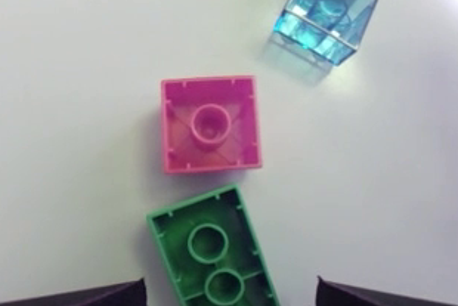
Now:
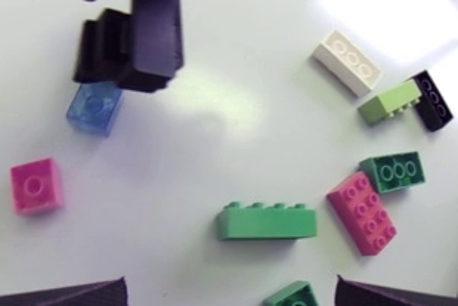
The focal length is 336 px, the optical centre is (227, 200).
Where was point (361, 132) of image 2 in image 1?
out of view
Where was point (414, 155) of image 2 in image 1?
out of view
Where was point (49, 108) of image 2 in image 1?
out of view
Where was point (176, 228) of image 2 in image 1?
[411, 229]
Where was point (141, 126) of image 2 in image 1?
[381, 62]
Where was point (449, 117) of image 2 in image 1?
out of view
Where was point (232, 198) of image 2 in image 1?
out of view
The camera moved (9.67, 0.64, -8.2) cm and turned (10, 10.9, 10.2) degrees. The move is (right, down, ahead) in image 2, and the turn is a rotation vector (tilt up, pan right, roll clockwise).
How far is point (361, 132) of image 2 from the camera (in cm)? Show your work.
Match in image 1: out of view, so can't triangulate
Estimated depth ~ 28.7 cm
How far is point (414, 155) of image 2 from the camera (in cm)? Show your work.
Match in image 1: out of view, so can't triangulate
Estimated depth ~ 27.6 cm
